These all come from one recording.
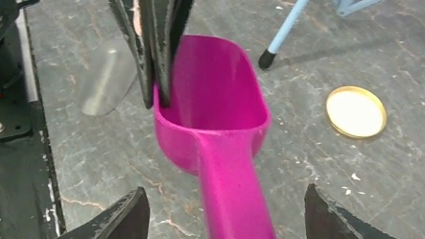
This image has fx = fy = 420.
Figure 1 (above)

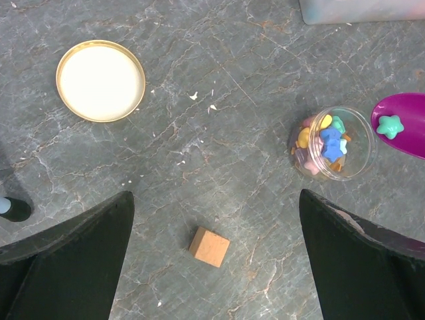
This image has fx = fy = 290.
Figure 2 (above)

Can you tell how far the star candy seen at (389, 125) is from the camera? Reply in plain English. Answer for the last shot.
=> Along the camera's viewing axis, the star candy seen at (389, 125) is 284 millimeters out.
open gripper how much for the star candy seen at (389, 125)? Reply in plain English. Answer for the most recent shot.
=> For the star candy seen at (389, 125), the width is 25 millimeters.
